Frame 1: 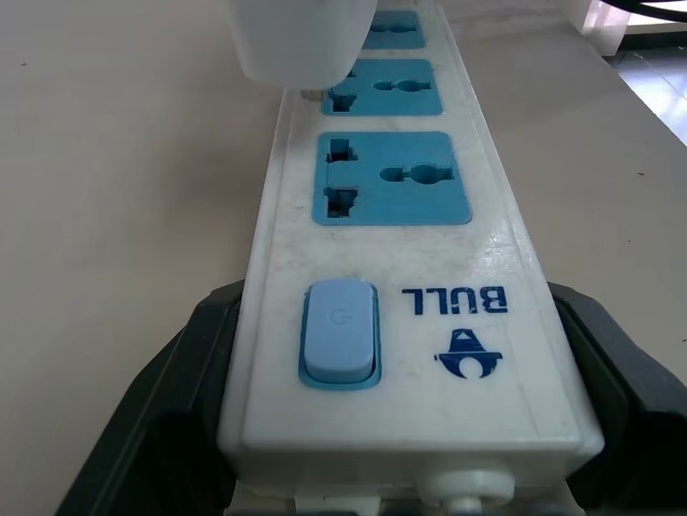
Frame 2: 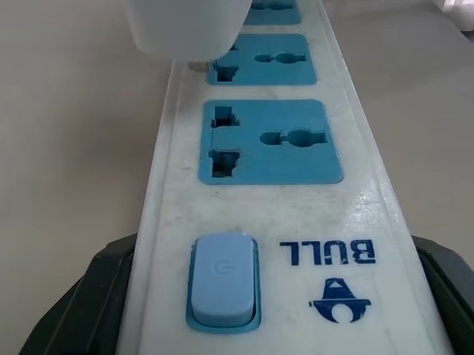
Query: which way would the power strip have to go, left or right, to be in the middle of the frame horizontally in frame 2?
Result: Left.
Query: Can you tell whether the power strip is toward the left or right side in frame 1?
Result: Right.
